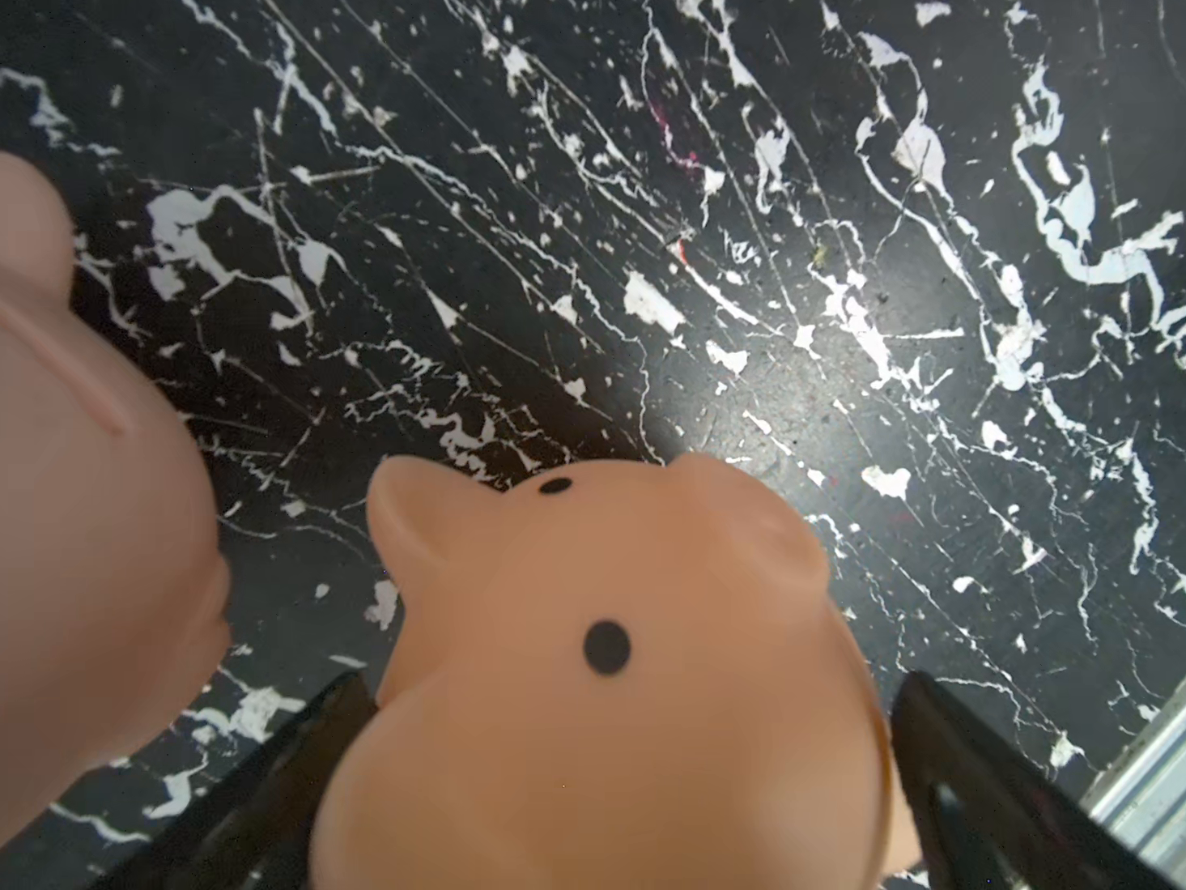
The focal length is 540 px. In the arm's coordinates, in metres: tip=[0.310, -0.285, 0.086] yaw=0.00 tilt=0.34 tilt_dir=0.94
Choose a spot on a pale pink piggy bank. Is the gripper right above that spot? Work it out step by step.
Pale pink piggy bank: pixel (5, 467)
Where the gripper would land: (638, 703)
Offset right in the picture ≈ -0.092 m
Offset up in the picture ≈ 0.043 m
Picture right, in the arm's axes = (cos(yaw), sin(yaw)) = (cos(0.00), sin(0.00)) = (1.000, 0.000)
Picture up, in the arm's axes = (-sin(yaw), cos(yaw)) = (0.000, 1.000)
Move = offset right × picture right + offset up × picture up = -0.092 × (1.000, 0.000) + 0.043 × (0.000, 1.000) = (-0.092, 0.043) m
Goal = tip + move = (0.310, -0.285) + (-0.092, 0.043) = (0.218, -0.242) m
Distance to move = √((-0.092)² + 0.043²) = 0.102 m
Lined up (within 0.02 m)? 0.102 ≥ 0.02, so no
